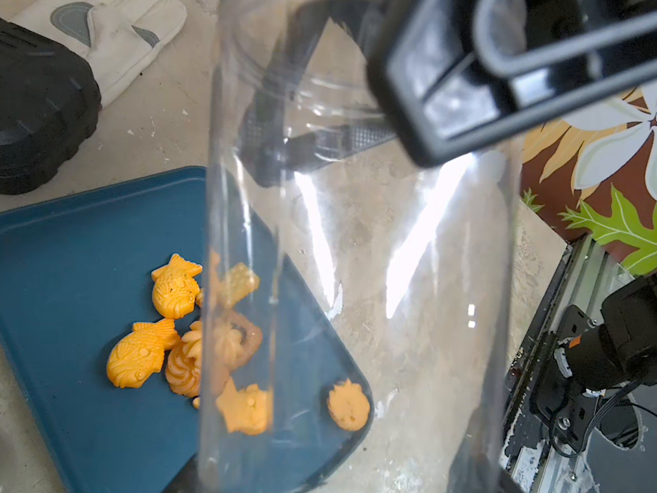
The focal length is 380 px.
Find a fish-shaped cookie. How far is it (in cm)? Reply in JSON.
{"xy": [137, 357], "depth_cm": 27.9}
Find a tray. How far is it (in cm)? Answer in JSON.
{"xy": [61, 259], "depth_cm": 31.1}
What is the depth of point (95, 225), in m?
0.337
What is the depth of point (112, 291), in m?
0.314
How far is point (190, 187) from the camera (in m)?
0.398
